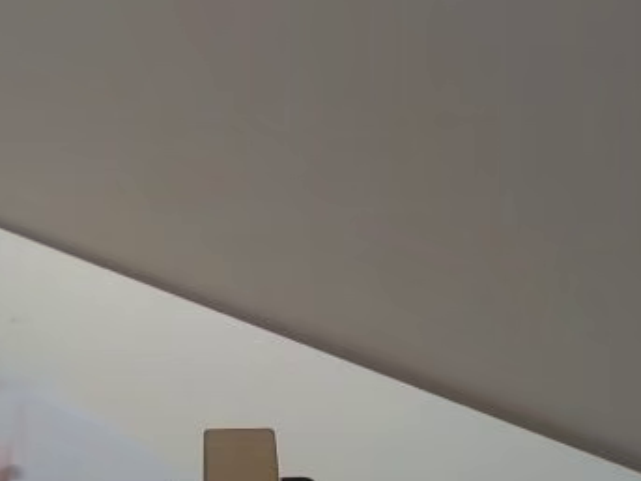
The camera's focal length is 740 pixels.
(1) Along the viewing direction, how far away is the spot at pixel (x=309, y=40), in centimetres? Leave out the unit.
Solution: 40.7
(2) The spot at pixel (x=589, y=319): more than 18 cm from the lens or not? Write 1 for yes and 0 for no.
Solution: 1
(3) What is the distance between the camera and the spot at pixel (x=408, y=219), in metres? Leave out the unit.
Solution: 0.424
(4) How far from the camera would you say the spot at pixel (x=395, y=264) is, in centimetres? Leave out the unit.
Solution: 43.8
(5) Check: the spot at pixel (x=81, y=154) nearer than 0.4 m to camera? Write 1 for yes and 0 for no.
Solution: 0
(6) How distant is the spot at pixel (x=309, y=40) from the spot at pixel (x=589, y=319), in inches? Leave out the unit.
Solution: 8.1
